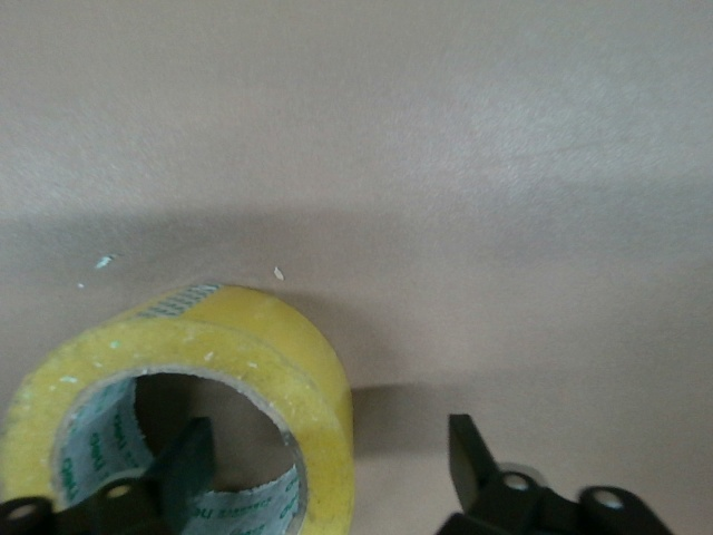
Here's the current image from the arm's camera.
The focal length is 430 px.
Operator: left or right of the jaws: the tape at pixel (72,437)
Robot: left
